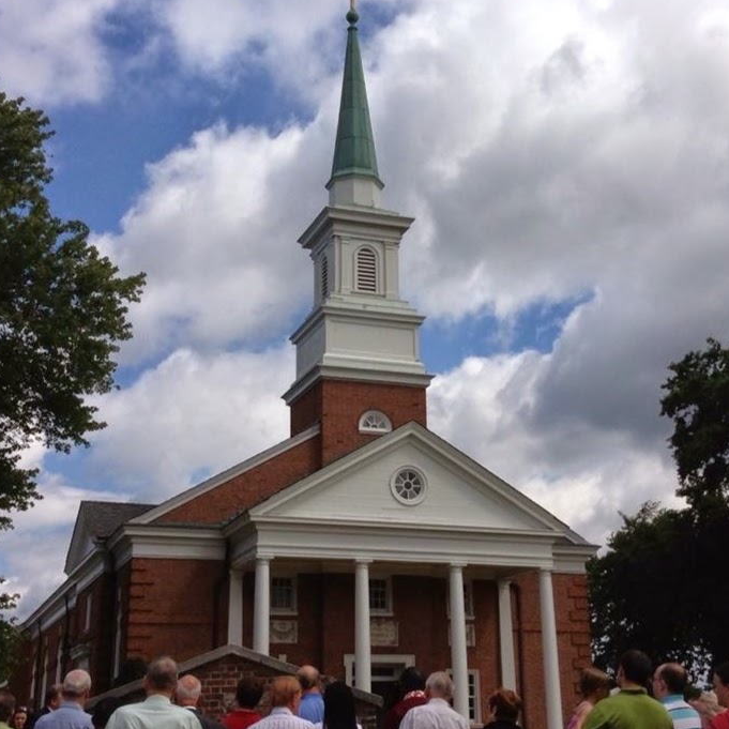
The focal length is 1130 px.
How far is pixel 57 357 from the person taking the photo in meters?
20.8

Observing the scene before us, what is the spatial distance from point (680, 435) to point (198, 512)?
1717 centimetres

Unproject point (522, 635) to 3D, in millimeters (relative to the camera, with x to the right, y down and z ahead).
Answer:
(4478, 7651, 32089)

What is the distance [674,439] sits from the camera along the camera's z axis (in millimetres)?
38762

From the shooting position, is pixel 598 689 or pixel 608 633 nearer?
pixel 598 689

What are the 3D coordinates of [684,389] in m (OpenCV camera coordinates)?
(10.87, 0.84, 38.38)

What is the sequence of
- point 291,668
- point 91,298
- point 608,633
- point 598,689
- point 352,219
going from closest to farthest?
1. point 598,689
2. point 291,668
3. point 91,298
4. point 352,219
5. point 608,633

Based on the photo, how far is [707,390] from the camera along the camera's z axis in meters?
37.4

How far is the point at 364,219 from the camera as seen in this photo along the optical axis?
35699 millimetres

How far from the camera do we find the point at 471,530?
2963 cm

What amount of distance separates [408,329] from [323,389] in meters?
3.55

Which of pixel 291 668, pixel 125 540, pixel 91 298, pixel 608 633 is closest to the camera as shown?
pixel 291 668

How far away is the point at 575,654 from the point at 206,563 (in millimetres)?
10876

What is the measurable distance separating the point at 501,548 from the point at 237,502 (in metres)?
7.40

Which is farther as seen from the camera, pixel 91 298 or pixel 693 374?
pixel 693 374

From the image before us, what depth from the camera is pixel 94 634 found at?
32439mm

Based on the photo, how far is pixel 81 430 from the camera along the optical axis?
70.5 feet

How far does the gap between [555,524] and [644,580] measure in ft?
42.9

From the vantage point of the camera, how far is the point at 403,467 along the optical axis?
30321 mm

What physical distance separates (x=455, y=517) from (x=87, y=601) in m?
12.2

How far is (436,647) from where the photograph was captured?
3085cm

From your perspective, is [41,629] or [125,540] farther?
[41,629]

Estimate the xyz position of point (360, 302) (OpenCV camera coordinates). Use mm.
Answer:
(-132, -1926, 35033)
